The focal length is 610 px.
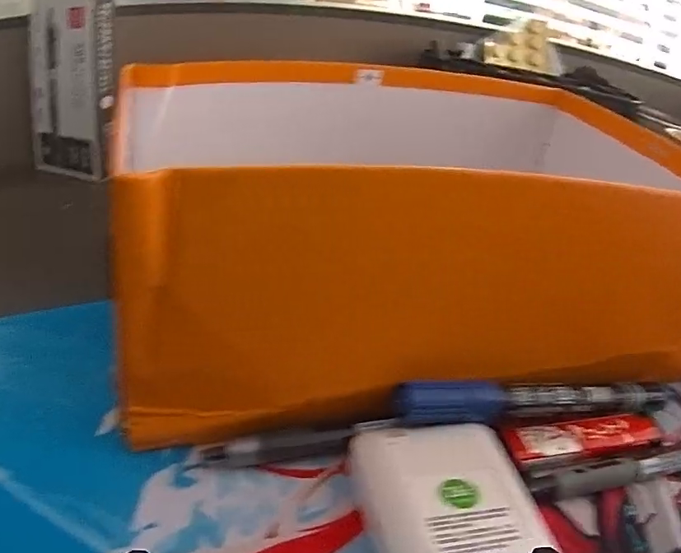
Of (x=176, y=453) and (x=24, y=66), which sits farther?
(x=24, y=66)

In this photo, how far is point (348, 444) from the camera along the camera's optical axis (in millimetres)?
215

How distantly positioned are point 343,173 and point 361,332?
56mm

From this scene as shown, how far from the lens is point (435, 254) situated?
19.9 centimetres

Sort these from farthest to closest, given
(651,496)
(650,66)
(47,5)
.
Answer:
(650,66)
(47,5)
(651,496)

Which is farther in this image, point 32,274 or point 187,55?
point 187,55

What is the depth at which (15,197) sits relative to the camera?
0.41 m

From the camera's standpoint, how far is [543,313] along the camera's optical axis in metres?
0.22

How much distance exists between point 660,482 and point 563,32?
49.3 cm

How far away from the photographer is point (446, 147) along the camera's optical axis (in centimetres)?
40.4

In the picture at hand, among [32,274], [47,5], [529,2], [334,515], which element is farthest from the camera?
[529,2]

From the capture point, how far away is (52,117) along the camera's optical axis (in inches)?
17.12

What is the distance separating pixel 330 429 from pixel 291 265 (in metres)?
0.07

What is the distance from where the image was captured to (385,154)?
394 mm

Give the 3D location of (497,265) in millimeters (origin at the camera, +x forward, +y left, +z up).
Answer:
(207, -54, 5)

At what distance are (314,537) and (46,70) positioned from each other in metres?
0.40

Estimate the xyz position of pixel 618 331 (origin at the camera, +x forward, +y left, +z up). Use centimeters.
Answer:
(24.3, -11.8, -1.9)

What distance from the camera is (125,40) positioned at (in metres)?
0.46

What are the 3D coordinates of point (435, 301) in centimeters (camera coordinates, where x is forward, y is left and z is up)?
(20.7, -3.2, -0.8)

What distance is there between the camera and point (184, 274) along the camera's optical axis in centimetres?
17.9

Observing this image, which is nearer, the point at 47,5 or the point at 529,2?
the point at 47,5

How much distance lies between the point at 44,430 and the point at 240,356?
0.09 m

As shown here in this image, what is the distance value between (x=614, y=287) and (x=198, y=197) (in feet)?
0.53
